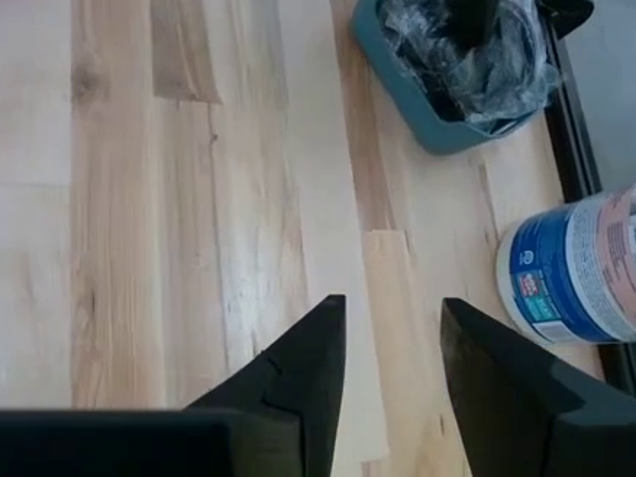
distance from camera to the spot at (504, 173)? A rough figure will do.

About 40cm.

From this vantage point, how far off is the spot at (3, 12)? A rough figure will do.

About 27cm.

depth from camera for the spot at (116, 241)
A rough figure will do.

About 26cm.

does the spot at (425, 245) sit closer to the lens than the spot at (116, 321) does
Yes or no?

No.

